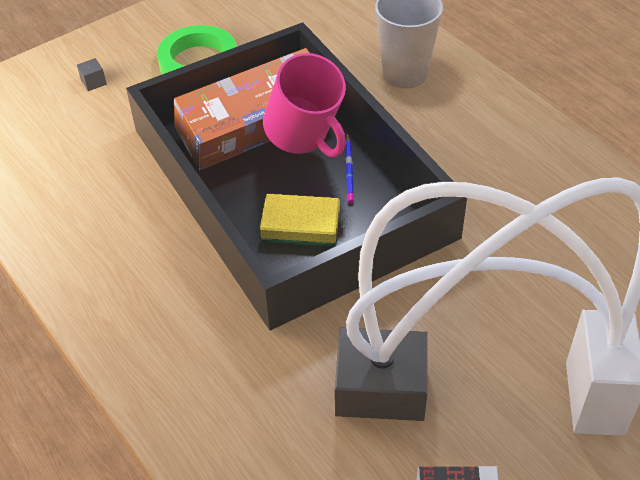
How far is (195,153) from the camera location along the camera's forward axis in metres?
1.20

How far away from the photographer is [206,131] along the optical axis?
1173 mm

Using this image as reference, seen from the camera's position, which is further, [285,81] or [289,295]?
[285,81]

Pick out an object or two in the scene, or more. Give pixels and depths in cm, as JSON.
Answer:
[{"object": "cup", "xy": [405, 41], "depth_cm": 124.9}, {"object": "pencil", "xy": [349, 171], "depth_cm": 120.5}]

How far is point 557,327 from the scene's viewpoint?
41.56 inches

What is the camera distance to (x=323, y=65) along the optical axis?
113.2 centimetres

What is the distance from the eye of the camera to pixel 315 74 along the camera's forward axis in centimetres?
115.4

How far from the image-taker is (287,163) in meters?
1.23

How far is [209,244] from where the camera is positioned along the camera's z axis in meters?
1.15

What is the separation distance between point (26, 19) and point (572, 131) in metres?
2.12

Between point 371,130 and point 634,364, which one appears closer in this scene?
point 634,364

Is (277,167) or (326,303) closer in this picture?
(326,303)

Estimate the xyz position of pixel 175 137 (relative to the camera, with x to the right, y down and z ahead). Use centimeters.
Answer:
(-19.1, -13.5, 126.5)

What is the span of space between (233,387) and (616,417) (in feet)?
1.28

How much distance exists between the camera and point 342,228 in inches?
45.42

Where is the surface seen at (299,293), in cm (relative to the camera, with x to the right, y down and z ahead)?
(-2.2, 5.8, 104.2)

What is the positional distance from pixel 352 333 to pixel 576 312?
298 mm

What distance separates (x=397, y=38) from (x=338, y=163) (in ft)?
0.60
